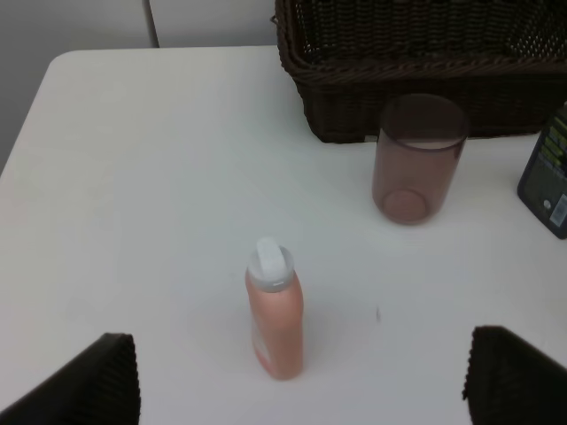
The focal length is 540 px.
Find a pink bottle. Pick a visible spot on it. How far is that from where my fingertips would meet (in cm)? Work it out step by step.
Where the fingertips would meet: at (303, 346), depth ≈ 12.4 cm
Pink bottle: at (275, 320), depth ≈ 32.1 cm
Ahead = object depth − fingertip depth = 32.1 − 12.4 = 19.7 cm
Right of the fingertips ≈ -1.1 cm
Down from the fingertips ≈ 3.2 cm
Straight-line distance = √(ahead² + right² + down²) = √(19.7² + (-1.1)² + 3.2²) = 20.0 cm
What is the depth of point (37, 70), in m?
0.699
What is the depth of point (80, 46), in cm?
67.7
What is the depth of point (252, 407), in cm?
37.1
